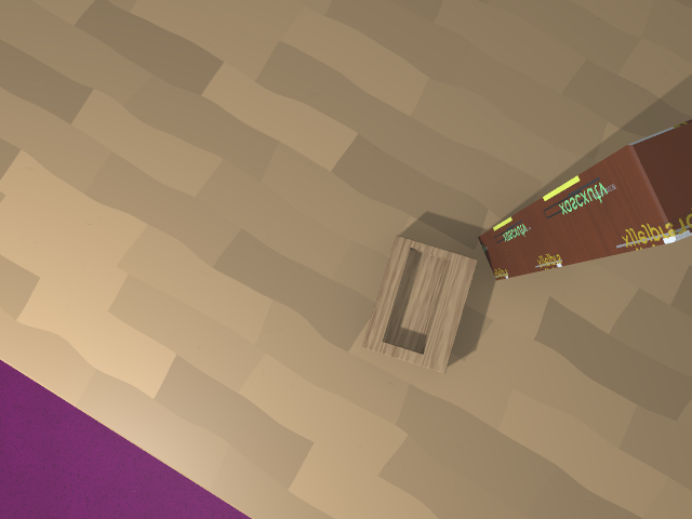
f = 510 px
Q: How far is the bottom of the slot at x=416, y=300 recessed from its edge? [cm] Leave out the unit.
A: 1.0
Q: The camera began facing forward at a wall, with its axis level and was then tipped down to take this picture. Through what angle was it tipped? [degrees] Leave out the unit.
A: 84
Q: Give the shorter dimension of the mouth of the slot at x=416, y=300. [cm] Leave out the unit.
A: 2.9
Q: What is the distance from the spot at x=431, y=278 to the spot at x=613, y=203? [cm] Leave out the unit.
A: 18.0
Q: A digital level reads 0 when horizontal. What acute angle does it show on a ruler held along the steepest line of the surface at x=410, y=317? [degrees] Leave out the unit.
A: 0
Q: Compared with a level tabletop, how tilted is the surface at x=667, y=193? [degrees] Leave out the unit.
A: 0
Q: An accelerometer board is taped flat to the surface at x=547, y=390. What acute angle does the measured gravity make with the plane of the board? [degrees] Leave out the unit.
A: 90
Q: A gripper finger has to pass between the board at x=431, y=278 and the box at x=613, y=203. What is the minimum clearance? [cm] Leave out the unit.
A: 1.0
